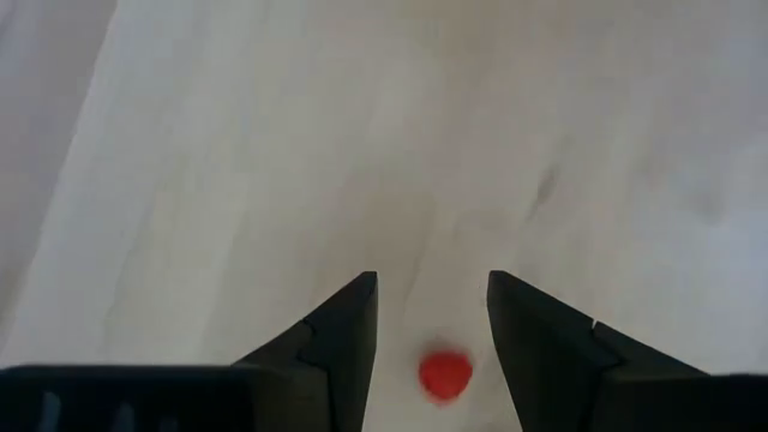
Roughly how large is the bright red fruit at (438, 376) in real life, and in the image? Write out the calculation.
Real size: about 2.8 cm
Edges: (419, 376), (471, 376)
Apparent size = 471 - 419 = 52 px
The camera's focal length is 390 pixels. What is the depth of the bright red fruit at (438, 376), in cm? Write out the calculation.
Depth = focal length * real size / apparent size = 390 * 2.8 / 52 = 21.0 cm
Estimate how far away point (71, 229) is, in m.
0.20
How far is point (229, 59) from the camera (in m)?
0.20
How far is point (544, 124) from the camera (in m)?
0.21
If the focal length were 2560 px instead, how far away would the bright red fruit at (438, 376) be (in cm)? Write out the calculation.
Depth = focal length * real size / apparent size = 2560 * 2.8 / 52 = 137.8 cm
